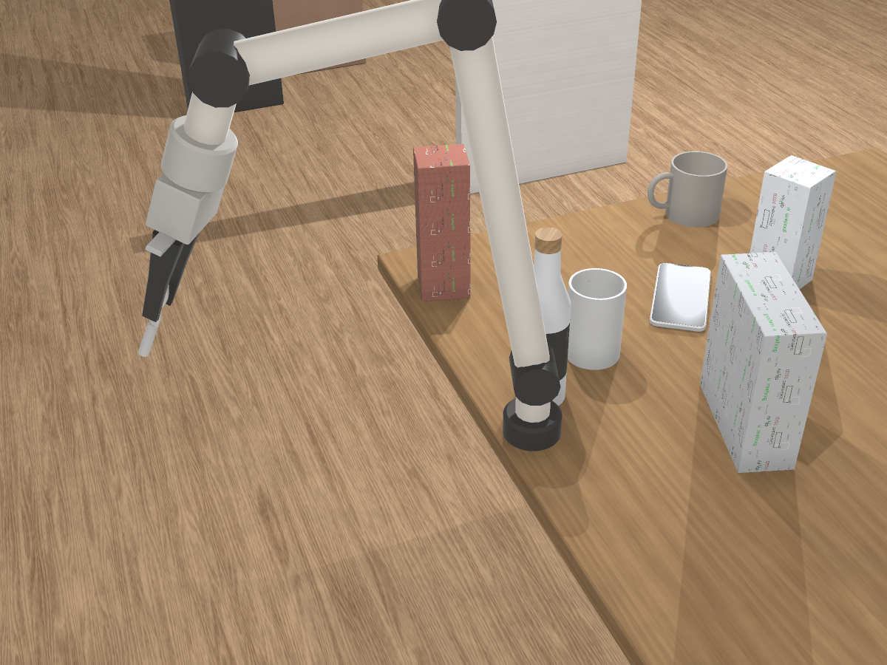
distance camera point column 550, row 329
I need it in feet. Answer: 4.0 ft
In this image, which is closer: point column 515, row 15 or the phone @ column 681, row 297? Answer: The phone @ column 681, row 297
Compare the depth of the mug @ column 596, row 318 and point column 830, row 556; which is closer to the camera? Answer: Point column 830, row 556
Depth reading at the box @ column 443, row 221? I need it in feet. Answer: 4.7 ft
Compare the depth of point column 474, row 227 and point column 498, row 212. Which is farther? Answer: Point column 474, row 227
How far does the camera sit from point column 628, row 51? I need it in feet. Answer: 9.9 ft
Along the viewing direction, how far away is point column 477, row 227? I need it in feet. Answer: 9.6 ft
